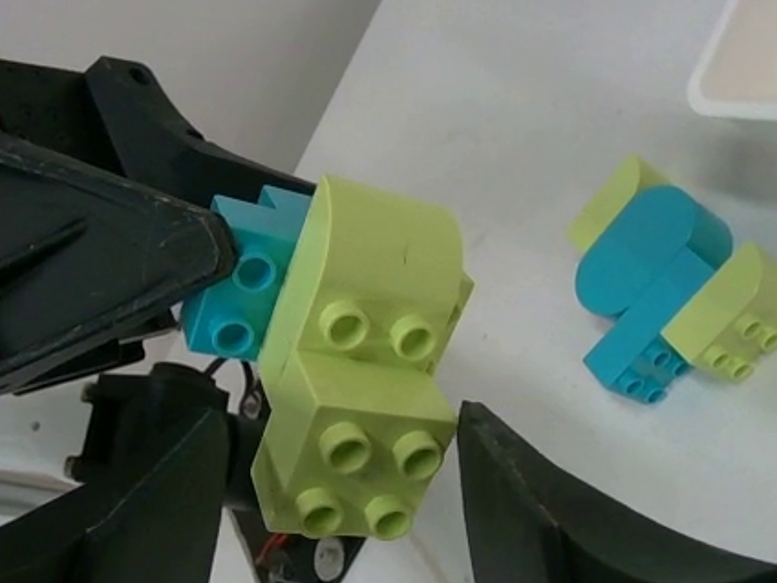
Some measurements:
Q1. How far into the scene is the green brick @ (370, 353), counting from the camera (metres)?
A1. 0.149 metres

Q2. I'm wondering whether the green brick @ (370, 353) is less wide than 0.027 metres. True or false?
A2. false

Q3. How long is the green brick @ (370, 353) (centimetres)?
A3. 7.1 centimetres

